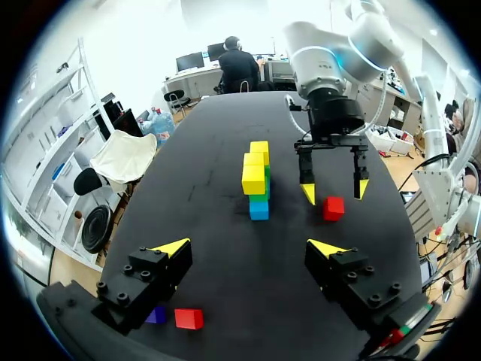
- Taking error as where the robot ended minus where it should be, in image x increasing rightward: if it should be at the red cube near column 333, row 203 but ended at the blue cube near column 258, row 208, is the error positive or negative?
- Negative.
- Placing a thin print of this photo face down on a lightbox and looking down through the paper, which side would the red cube near column 333, row 203 appear on: right or left?
- Left.
